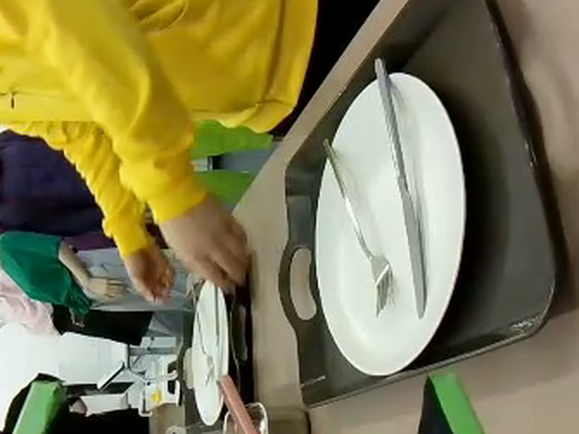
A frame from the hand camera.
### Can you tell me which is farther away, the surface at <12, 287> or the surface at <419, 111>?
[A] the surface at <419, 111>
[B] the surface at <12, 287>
[B]

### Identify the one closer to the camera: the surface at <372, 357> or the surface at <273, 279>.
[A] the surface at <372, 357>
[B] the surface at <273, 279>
[A]

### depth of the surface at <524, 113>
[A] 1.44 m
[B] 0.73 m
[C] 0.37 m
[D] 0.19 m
[C]

